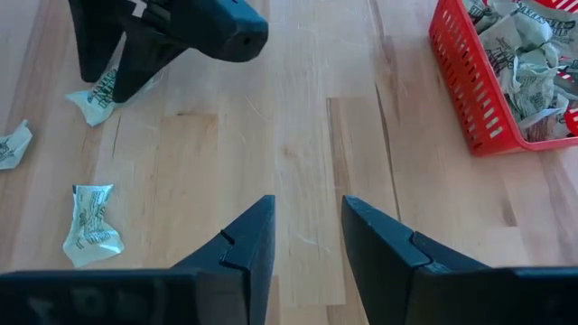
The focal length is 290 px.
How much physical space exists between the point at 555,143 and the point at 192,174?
0.767 feet

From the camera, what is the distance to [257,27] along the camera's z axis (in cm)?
18.5

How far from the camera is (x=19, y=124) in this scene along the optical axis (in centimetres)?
22.4

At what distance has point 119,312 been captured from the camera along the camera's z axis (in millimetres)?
36

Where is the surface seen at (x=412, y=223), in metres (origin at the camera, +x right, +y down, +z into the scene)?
(0.089, 0.045, 0.210)

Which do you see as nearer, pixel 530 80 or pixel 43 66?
pixel 530 80

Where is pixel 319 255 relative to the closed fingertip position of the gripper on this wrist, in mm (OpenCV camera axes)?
(11, 46, 91)

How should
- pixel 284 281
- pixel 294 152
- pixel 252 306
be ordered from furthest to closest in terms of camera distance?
1. pixel 294 152
2. pixel 284 281
3. pixel 252 306

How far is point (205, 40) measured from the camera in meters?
0.18

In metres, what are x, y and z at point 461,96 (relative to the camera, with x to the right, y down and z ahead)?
(0.136, -0.050, 0.227)

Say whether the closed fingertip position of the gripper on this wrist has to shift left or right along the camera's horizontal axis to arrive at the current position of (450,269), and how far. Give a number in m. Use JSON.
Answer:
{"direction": "right", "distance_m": 0.021}

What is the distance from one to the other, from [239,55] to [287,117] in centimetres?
6.4

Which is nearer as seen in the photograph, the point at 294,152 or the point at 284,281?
the point at 284,281

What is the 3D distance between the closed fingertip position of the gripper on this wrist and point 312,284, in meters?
0.11

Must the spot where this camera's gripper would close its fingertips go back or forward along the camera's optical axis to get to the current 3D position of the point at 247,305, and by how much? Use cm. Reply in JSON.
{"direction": "back", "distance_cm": 4.5}

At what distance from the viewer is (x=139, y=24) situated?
7.32 inches

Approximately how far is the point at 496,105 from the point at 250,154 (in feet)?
0.55

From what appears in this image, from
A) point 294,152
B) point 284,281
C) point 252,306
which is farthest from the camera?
point 294,152

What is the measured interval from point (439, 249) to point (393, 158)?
0.17 m

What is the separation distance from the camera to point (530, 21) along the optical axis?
214 mm

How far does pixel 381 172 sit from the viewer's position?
0.22 m

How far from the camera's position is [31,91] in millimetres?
236

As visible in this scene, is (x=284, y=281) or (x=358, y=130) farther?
(x=358, y=130)

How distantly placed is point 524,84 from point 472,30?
0.192 ft

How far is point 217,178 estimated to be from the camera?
8.54 inches

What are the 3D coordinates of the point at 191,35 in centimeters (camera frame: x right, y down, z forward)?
(-5.9, -7.6, 17.9)

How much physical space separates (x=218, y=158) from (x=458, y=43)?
19.9cm
